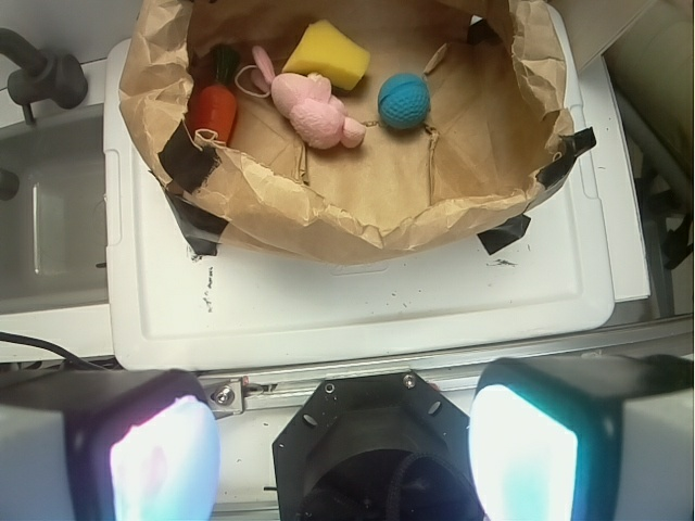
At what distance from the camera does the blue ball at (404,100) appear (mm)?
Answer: About 258 millimetres
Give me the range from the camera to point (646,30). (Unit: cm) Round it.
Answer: About 38 centimetres
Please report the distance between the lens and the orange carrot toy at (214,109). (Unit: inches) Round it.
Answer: About 11 inches
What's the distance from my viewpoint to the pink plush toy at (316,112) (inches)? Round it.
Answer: About 10 inches
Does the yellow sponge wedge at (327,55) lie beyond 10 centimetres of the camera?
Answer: Yes
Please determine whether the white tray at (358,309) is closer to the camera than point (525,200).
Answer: No
